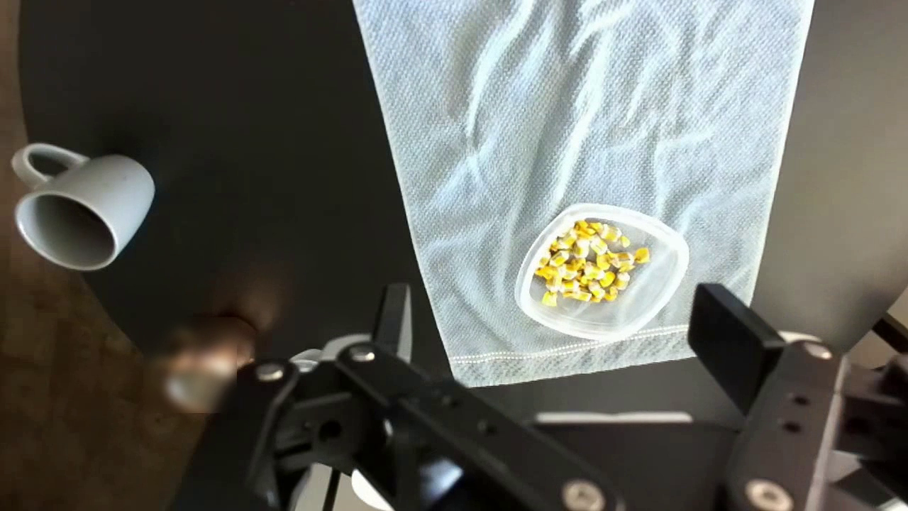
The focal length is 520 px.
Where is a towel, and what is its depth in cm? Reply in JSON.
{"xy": [562, 103], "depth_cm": 52.8}
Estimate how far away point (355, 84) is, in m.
0.52
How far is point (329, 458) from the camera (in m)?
0.12
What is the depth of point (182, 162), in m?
0.57
